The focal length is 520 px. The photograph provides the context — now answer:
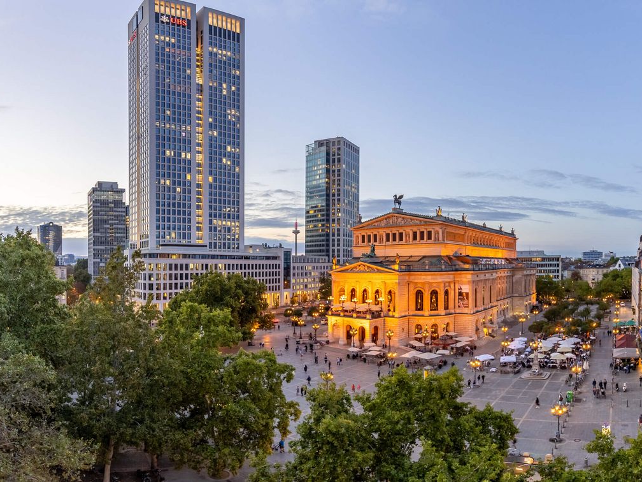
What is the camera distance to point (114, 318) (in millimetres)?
31492

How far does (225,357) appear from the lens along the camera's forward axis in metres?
37.9

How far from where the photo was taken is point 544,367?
67.5 metres

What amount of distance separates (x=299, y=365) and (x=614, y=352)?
134ft

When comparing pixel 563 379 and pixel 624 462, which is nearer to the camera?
pixel 624 462

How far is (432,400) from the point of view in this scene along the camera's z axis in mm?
25676

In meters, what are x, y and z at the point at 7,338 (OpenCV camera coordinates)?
(-17.45, 5.43, 30.78)

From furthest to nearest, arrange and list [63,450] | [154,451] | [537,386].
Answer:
1. [537,386]
2. [154,451]
3. [63,450]

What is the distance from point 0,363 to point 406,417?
19.6 metres

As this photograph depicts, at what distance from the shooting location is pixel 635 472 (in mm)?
20097

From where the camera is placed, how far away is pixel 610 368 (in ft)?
215

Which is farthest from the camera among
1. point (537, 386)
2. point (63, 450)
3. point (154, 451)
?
point (537, 386)

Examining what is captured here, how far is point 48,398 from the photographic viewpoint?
2885 centimetres

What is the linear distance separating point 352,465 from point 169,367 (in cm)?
1475

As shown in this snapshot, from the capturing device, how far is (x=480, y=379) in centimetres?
6093

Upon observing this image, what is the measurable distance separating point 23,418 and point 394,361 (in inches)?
2119

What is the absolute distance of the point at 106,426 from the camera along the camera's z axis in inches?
1224

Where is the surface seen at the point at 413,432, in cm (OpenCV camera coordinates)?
(447, 924, 2504)

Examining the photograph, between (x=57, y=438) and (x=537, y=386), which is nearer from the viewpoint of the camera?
(x=57, y=438)

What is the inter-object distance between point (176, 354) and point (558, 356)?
165 feet

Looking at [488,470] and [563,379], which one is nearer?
[488,470]

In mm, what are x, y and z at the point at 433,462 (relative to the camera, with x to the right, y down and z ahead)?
(4810, 9431, 22037)

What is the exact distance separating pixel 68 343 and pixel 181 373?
22.1 ft
